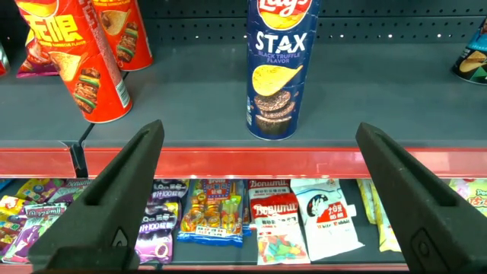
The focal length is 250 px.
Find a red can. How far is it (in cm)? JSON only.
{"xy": [62, 20], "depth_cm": 24.9}
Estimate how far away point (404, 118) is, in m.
0.333
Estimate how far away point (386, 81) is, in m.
0.403
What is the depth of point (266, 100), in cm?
26.3
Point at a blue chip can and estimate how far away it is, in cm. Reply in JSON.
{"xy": [469, 68], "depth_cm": 39.6}
